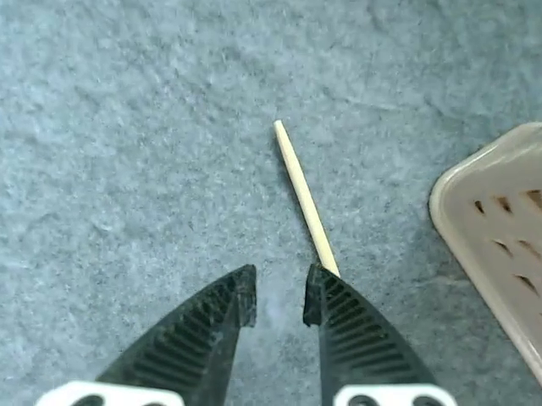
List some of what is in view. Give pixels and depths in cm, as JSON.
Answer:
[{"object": "cream slotted plastic basket", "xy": [500, 229], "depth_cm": 13.0}, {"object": "pale wooden chopstick", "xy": [305, 199], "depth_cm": 16.6}]

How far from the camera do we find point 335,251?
0.551 feet

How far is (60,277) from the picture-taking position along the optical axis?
164 millimetres

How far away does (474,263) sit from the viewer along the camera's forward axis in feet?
0.531

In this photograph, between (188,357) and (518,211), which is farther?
(518,211)

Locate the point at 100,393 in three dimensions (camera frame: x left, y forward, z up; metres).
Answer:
(0.033, 0.070, -0.035)

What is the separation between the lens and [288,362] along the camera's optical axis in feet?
0.537

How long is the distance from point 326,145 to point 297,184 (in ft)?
0.076

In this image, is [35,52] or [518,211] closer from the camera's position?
[518,211]

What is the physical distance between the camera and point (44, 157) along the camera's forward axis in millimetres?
168

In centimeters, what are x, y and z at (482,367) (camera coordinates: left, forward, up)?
(-8.7, 16.6, -7.1)

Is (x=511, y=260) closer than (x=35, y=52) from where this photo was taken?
Yes

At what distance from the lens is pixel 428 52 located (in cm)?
17.8

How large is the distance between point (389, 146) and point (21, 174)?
0.536 ft

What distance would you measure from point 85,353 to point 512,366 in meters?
0.183

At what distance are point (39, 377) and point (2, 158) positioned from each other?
0.314ft

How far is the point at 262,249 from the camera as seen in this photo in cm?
16.7

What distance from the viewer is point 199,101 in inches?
6.81
